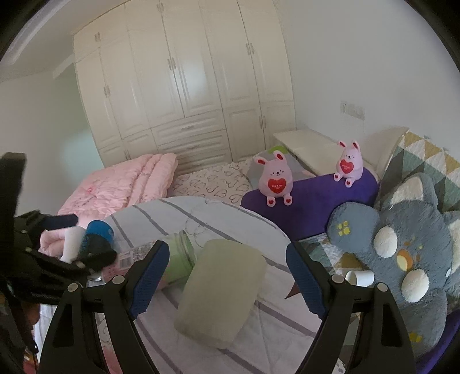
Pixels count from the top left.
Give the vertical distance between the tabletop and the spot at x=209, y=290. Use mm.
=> 60 mm.
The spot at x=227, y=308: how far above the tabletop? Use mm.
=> 54 mm.
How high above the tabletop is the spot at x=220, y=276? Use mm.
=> 63 mm.
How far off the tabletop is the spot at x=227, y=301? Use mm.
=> 56 mm.
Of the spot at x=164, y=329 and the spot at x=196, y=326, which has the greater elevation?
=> The spot at x=196, y=326.
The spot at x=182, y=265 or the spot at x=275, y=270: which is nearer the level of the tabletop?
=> The spot at x=275, y=270.
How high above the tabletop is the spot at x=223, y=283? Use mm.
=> 61 mm.
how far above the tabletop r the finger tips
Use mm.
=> 104 mm.
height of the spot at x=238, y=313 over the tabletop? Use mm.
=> 47 mm.
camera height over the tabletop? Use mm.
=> 206 mm.
